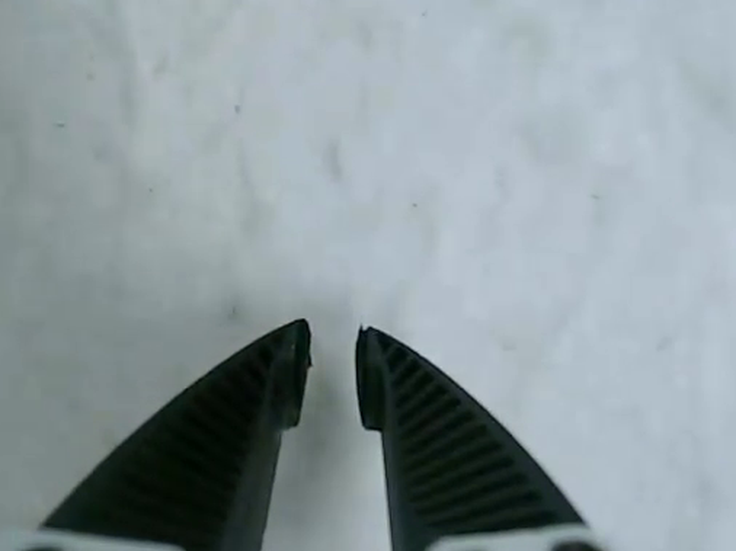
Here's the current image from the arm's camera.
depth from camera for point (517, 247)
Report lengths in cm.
15.4
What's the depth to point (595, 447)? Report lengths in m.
0.153
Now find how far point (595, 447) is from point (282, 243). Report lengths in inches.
3.4
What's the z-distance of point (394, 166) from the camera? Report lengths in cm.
15.4
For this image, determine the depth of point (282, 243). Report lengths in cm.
15.3
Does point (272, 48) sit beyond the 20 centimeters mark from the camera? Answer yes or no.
no
